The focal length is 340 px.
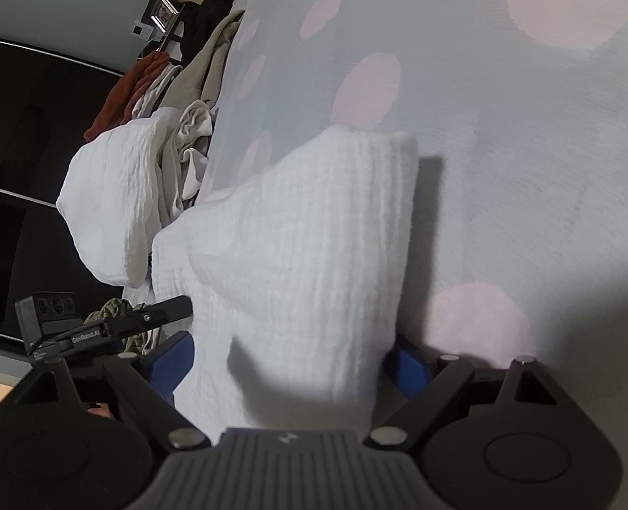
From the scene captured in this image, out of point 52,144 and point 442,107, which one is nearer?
point 442,107

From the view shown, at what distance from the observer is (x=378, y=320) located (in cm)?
10.9

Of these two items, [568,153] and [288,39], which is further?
[288,39]

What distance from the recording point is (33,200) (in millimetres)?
1326

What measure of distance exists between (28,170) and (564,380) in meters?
2.04

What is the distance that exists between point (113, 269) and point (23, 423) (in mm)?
448

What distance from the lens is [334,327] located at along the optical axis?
0.11 metres

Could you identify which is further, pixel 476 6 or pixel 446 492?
pixel 476 6

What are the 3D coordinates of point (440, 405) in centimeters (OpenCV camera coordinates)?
(2.9, 3.3, 6.7)

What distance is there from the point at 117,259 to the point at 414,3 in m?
0.45

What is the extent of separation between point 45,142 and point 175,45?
932 mm

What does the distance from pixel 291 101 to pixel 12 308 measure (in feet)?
6.08

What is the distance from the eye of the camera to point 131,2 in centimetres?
114.5

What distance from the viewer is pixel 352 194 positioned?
0.11 meters

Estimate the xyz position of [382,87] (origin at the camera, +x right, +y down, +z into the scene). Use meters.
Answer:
(0.041, -0.096, 0.178)

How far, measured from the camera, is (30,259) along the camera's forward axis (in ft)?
4.31

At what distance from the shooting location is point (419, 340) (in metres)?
0.13

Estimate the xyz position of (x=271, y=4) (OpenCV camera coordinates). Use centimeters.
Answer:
(-5.9, -40.4, 44.3)

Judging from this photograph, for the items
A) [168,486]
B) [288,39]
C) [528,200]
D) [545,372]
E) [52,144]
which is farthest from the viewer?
[52,144]

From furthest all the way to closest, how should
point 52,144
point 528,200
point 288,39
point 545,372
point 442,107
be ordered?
point 52,144
point 288,39
point 442,107
point 528,200
point 545,372

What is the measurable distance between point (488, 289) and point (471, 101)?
0.08 m

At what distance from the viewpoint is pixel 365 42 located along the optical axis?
201 millimetres

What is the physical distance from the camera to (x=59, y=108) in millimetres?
1382
